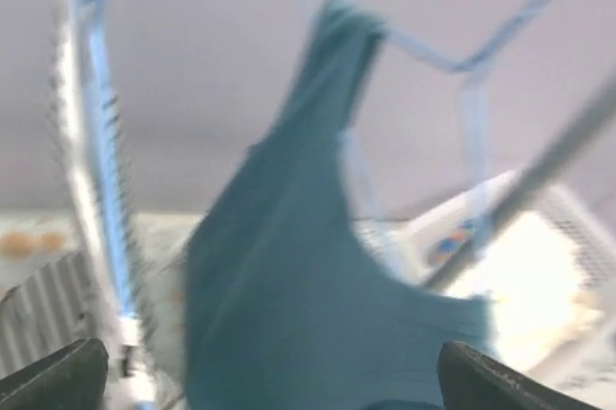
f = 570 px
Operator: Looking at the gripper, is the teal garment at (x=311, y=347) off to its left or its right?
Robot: right
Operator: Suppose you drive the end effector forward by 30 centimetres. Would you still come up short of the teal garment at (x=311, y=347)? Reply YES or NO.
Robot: NO
